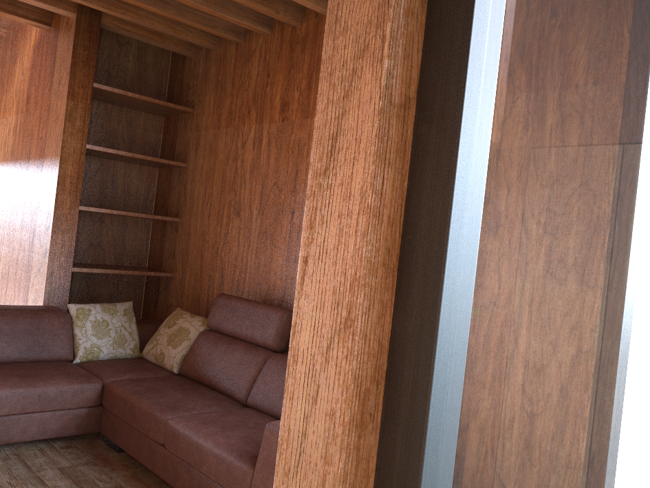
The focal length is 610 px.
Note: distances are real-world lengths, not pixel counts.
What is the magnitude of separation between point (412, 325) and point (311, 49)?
2920 millimetres

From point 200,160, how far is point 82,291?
122cm

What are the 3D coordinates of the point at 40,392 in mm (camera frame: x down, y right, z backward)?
(686, -1311, -2819)

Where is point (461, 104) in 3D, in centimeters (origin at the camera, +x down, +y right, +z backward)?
(-14, 14, -61)

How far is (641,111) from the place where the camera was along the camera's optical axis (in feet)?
1.67

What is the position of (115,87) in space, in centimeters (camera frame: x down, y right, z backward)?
(-109, -145, -424)

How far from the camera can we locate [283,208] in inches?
133

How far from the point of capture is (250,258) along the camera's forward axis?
356cm

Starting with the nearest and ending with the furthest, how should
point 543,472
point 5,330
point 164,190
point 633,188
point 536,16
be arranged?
point 633,188, point 543,472, point 536,16, point 5,330, point 164,190

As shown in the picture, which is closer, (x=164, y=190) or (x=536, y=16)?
(x=536, y=16)

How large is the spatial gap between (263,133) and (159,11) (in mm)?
884

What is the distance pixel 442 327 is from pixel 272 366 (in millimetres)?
2305

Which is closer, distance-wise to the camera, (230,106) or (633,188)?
(633,188)

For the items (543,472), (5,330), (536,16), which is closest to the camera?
(543,472)

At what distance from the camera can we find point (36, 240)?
380 cm

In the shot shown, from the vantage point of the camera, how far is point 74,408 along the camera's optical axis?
2936 mm

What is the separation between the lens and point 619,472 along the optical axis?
0.50 metres

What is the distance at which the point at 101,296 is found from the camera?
169 inches

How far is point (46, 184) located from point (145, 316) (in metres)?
1.20

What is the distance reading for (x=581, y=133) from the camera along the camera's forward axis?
1.79 feet

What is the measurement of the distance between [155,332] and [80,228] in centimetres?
105

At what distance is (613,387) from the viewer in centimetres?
51
